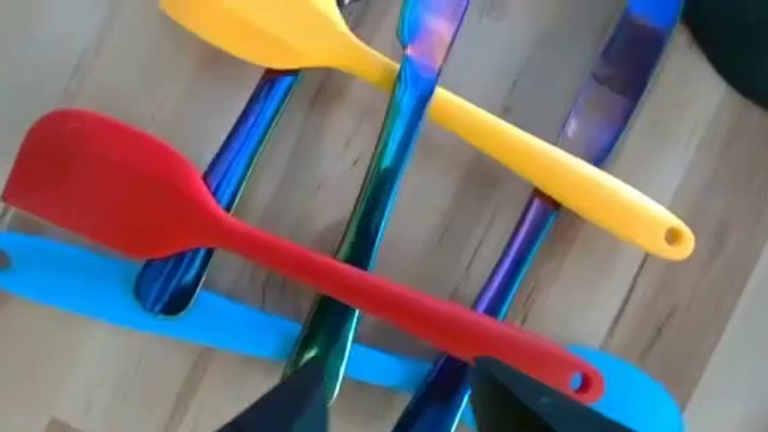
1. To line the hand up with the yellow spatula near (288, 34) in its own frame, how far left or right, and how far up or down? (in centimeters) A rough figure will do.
left 3 cm, up 7 cm
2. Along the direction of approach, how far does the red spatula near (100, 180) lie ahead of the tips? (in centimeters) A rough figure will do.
7 cm
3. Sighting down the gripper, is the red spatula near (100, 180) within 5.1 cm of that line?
no
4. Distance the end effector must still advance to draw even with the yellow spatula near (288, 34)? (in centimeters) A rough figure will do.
9 cm
